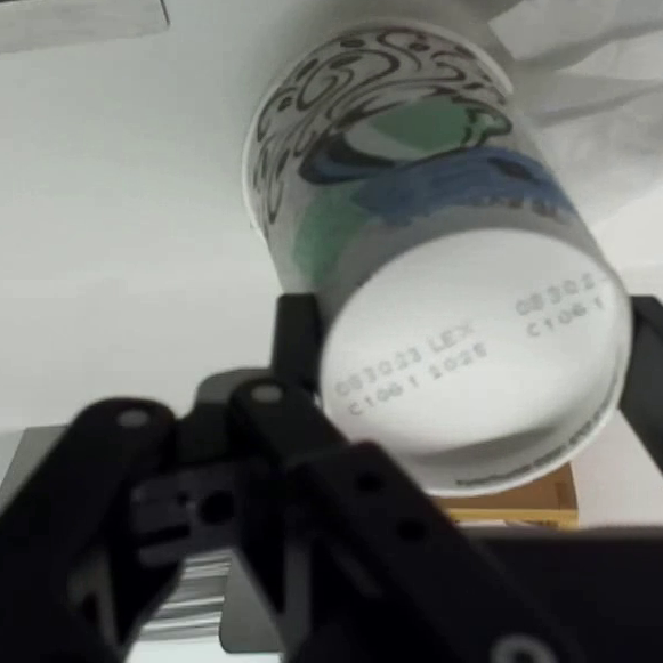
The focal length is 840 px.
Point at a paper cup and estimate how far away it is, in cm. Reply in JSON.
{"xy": [419, 225], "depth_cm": 15.3}
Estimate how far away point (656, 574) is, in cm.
8.9
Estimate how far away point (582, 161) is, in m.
0.246
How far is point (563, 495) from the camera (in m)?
0.311
